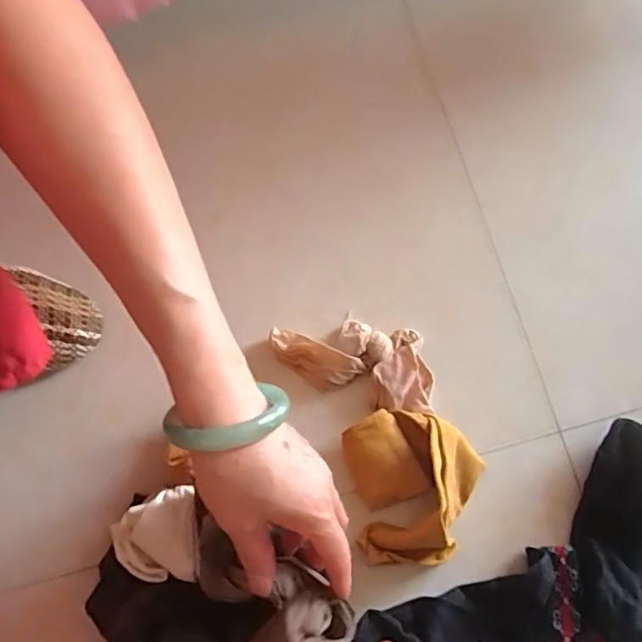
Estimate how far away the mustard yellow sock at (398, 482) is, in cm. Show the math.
Endpoints: (412, 412), (413, 563)
Physical span ≈ 10.7 cm
Span in pixels = √((413 - 412)² + (563 - 412)²) = 151 px
Focal length ≈ 580 px
Distance from the camera = focal length × physical span / span in pixels = 580 × 10.7 / 151 = 41.1 cm
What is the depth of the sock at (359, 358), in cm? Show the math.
Endpoints: (269, 342), (432, 375)
Physical span ≈ 12.8 cm
Span in pixels = √((432 - 269)² + (375 - 342)²) = 166 px
Distance from the camera = focal length × physical span / span in pixels = 580 × 12.8 / 166 = 44.7 cm
